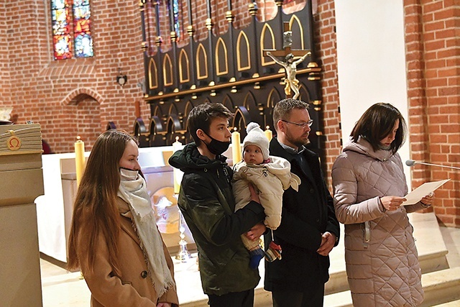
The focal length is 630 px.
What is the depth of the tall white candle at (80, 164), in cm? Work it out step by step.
Edges: (77, 135), (79, 184)
Physical size ≈ 35.8 cm
Apparent size = √((79 - 77)² + (184 - 135)²) = 49 px
Depth = focal length × physical size / apparent size = 630 × 35.8 / 49 = 460.3 cm
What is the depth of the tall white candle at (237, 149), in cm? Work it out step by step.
Edges: (234, 129), (236, 163)
Physical size ≈ 26.8 cm
Apparent size = √((236 - 234)² + (163 - 129)²) = 34 px
Depth = focal length × physical size / apparent size = 630 × 26.8 / 34 = 496.6 cm
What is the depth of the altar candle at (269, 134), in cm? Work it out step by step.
Edges: (266, 126), (271, 140)
Physical size ≈ 12.6 cm
Apparent size = √((271 - 266)² + (140 - 126)²) = 15 px
Depth = focal length × physical size / apparent size = 630 × 12.6 / 15 = 529.2 cm
